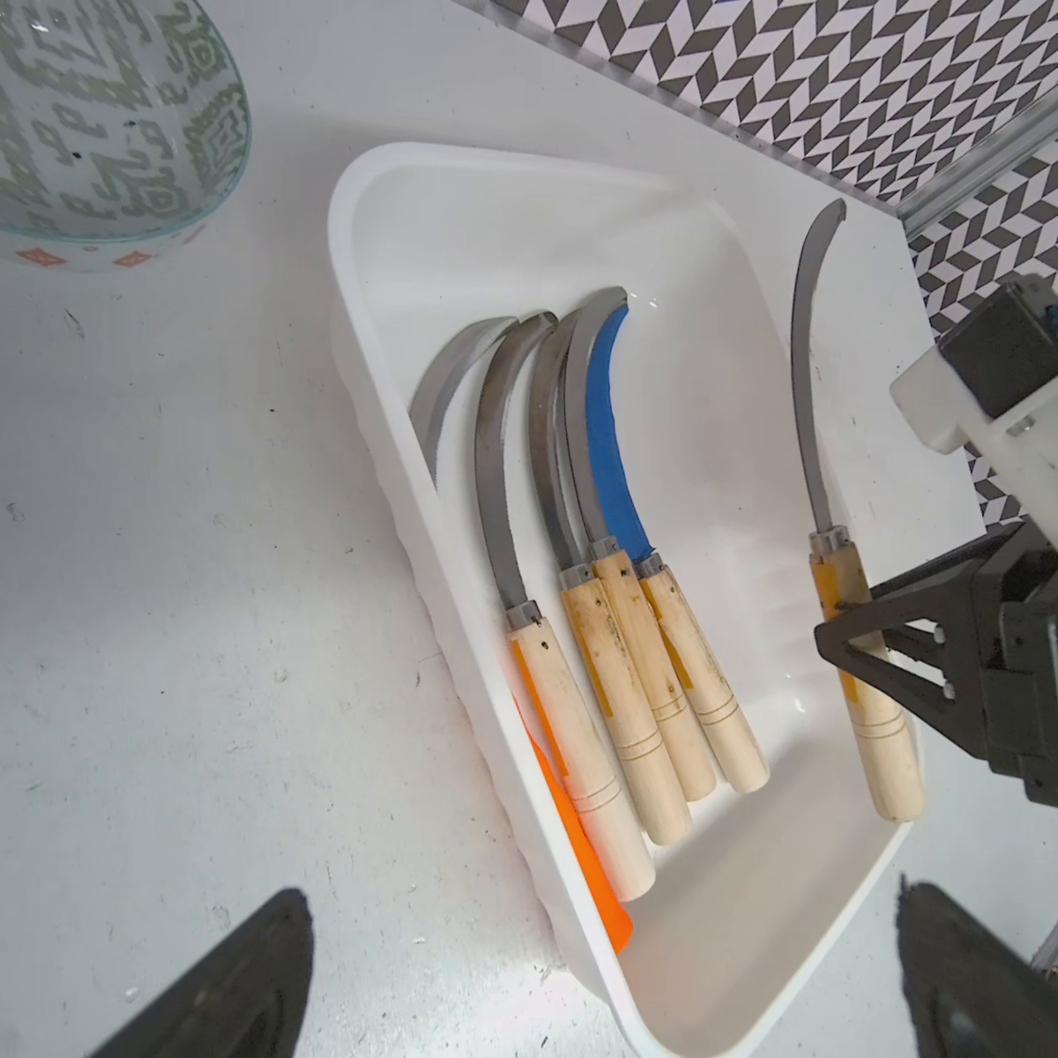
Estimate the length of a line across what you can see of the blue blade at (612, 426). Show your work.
True span ≈ 13.2 cm
Edge pixels: (602, 327), (627, 553)
Span in pixels = √((627 - 602)² + (553 - 327)²) = 227 px
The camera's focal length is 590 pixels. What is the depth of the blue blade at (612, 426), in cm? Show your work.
Distance from the camera = focal length × true span / span in pixels = 590 × 13.2 / 227 = 34.3 cm
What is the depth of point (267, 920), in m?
0.081
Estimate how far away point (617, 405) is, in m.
0.368
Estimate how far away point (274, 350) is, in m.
0.253
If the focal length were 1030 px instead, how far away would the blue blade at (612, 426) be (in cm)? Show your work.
Distance from the camera = focal length × true span / span in pixels = 1030 × 13.2 / 227 = 59.9 cm
